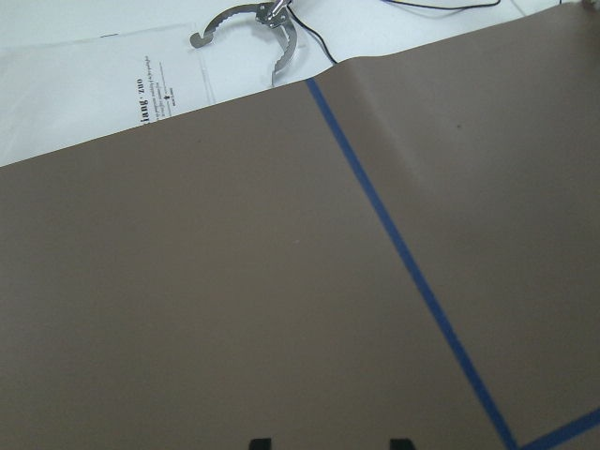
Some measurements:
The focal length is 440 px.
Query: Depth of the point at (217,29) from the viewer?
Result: Around 64.0 centimeters
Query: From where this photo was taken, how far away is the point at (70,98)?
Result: Around 57.7 centimeters
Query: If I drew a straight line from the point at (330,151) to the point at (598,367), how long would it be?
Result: Around 29.5 centimeters
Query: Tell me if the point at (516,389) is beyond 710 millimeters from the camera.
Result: No
